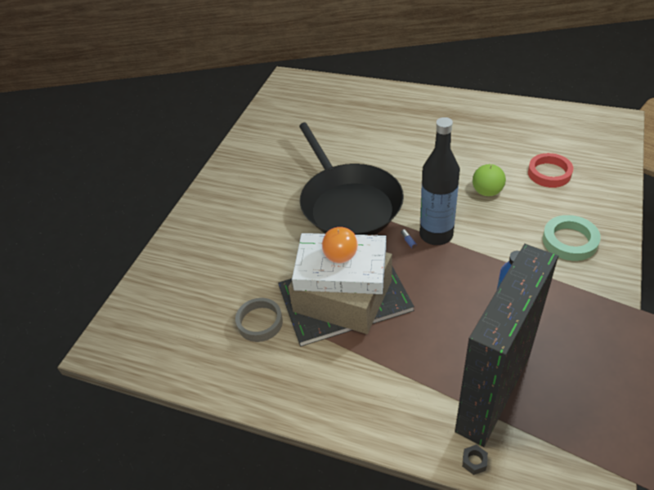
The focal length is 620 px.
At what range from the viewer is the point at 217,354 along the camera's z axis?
47.83 inches

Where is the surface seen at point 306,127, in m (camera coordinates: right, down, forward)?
(-0.053, -0.298, 1.579)

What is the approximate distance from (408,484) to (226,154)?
110.4 centimetres

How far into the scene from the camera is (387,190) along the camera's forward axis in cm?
147.8

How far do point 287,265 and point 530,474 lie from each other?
638 mm

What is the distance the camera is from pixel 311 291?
1.180m

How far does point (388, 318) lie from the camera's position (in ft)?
4.065

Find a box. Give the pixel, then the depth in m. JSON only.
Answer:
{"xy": [340, 274], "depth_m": 1.159}

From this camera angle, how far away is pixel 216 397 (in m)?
1.151

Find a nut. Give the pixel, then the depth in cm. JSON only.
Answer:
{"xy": [478, 453], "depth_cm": 102.6}

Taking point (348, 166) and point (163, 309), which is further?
point (348, 166)

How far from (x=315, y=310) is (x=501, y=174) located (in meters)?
0.549

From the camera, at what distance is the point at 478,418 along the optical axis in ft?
3.244

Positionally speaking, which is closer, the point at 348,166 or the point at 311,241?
the point at 311,241

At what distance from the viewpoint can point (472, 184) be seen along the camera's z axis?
144.8cm

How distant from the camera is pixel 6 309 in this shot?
2.456 m

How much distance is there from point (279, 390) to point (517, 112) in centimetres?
101.6

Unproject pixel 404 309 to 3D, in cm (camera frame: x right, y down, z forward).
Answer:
(15.4, 12.9, 123.5)

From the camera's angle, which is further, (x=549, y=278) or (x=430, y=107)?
(x=430, y=107)
